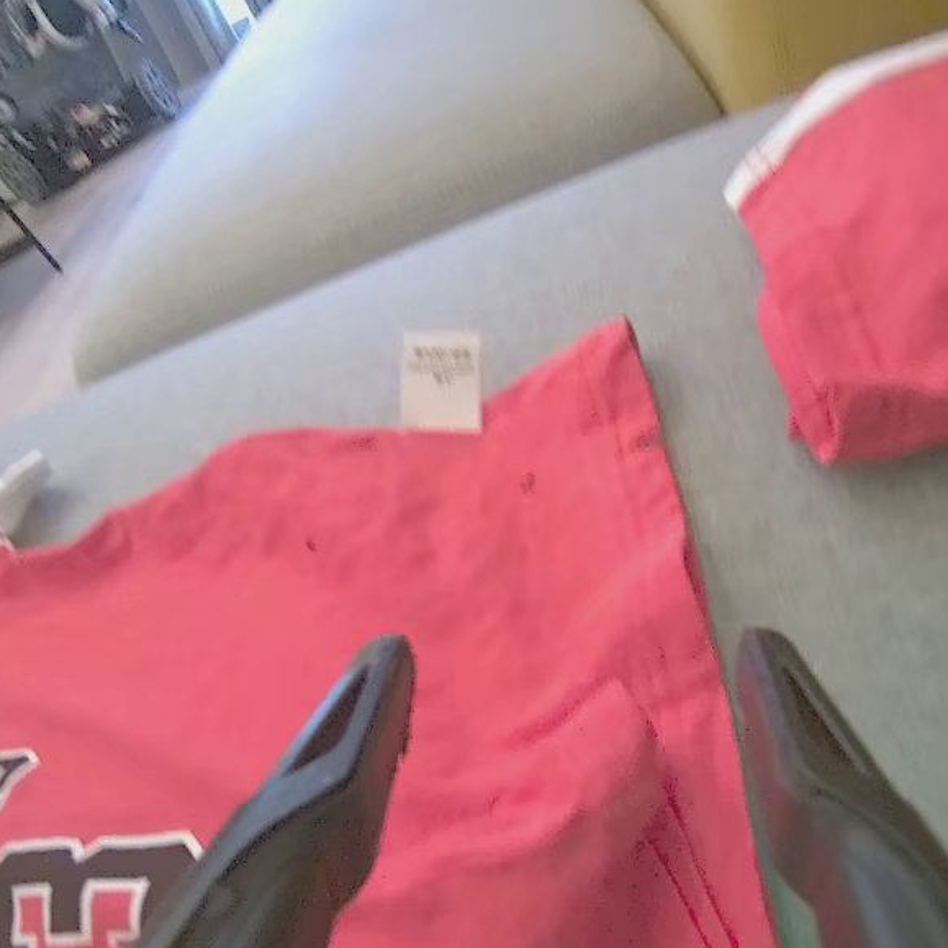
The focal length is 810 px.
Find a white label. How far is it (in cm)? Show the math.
Location: (441, 354)
Edge pixels: (441, 333), (441, 429)
Span in the image = 429 - 333 = 96 px
Actual span ≈ 3.2 cm
Distance from the camera = focal length · actual span / span in the image = 810 · 3.2 / 96 = 27.0 cm
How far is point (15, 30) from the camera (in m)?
2.673
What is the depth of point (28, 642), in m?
0.286
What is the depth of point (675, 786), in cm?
17.0
